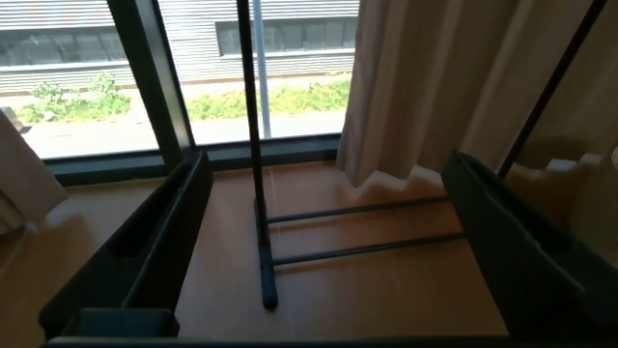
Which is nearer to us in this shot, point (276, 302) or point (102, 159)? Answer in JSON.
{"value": "point (276, 302)"}

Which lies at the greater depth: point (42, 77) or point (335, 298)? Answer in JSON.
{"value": "point (42, 77)"}

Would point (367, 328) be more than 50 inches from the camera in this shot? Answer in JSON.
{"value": false}

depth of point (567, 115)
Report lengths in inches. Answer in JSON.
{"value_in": 41.6}

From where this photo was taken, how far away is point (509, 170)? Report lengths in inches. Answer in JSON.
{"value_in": 45.0}

